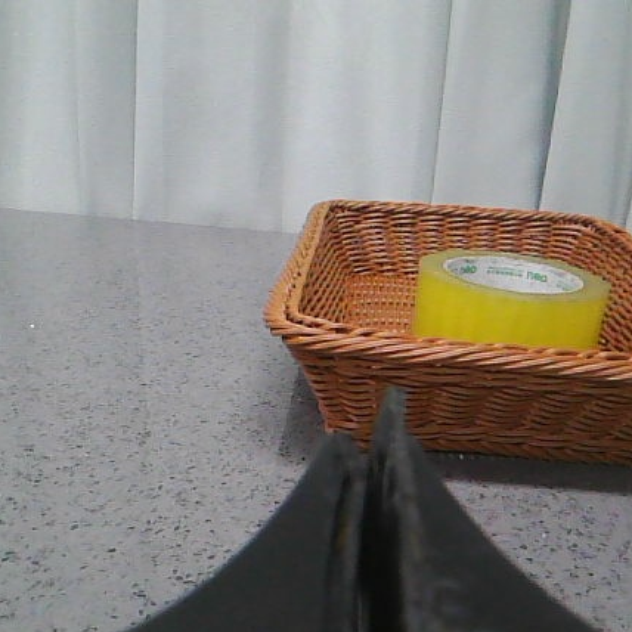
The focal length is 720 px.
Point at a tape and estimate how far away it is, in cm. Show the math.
Position in the image: (479, 296)
Opposite edges: (416, 289), (604, 309)
Size in the image = sqrt((604 - 416)^2 + (309 - 289)^2) = 189 px
Actual size: about 10.4 cm
Distance = focal length * actual size / size in the image = 720 * 10.4 / 189 = 39.6 cm
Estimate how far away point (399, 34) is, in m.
0.716
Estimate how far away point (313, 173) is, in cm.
77.0
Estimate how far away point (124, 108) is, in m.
0.741
